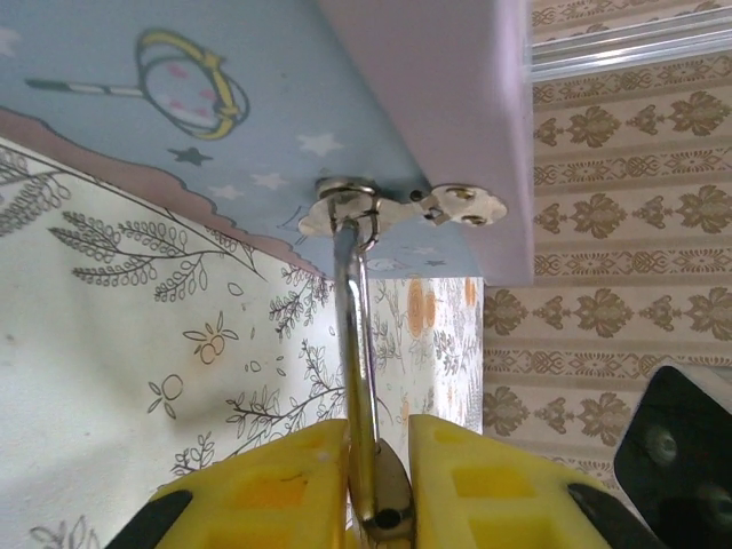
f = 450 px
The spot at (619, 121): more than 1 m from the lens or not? no
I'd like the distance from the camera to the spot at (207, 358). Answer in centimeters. 10.9 cm
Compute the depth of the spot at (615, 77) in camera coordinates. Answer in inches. 26.4 in
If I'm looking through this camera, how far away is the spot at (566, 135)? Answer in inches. 26.8 in
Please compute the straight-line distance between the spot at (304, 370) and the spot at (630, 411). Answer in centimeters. 57.3 cm
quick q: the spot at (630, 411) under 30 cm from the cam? no
